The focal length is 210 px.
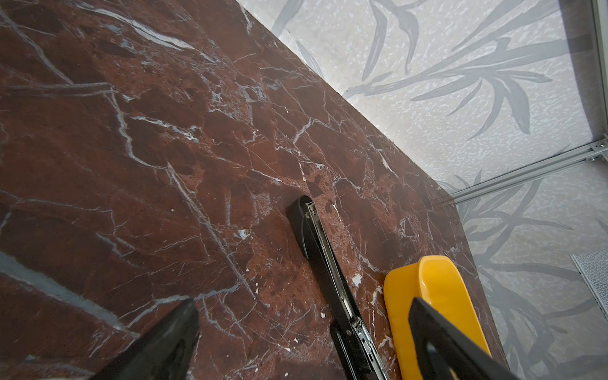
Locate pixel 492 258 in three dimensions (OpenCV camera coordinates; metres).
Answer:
(0.605, 0.206, 0.678)

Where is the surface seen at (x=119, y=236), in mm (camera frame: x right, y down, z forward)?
(-133, 32, 154)

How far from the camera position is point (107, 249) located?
0.485ft

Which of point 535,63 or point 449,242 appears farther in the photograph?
point 449,242

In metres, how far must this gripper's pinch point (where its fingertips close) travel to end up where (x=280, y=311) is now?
0.13

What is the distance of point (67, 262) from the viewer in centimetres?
13.4

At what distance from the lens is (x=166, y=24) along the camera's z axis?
0.25 metres

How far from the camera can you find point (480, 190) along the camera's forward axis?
75.3 cm

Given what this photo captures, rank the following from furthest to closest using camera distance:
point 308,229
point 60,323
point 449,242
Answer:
point 449,242, point 308,229, point 60,323

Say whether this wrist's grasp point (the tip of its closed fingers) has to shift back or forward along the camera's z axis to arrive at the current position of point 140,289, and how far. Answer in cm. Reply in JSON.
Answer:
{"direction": "forward", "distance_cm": 5.7}

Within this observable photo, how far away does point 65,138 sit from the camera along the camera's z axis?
0.16m

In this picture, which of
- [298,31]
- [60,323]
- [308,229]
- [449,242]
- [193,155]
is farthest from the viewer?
[449,242]

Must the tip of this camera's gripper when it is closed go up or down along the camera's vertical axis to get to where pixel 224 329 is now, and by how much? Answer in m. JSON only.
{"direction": "down", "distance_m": 0.057}

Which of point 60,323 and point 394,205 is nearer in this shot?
point 60,323

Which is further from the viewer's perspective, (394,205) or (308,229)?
(394,205)

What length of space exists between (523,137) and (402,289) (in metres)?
0.63

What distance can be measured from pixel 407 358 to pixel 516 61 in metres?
0.58

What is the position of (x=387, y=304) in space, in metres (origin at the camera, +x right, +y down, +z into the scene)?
(0.120, 0.153, 0.303)

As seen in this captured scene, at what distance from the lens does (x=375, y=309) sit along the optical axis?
0.972ft

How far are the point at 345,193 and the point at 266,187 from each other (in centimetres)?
15.0

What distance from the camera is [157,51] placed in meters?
0.23

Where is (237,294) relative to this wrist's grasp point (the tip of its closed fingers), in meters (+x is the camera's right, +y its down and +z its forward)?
(-0.057, 0.037, 0.097)

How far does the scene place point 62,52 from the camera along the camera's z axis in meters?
0.17

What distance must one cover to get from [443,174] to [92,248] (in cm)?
86.5

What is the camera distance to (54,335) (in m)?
0.12

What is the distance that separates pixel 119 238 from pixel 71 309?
0.143ft

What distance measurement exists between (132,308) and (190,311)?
9.3cm
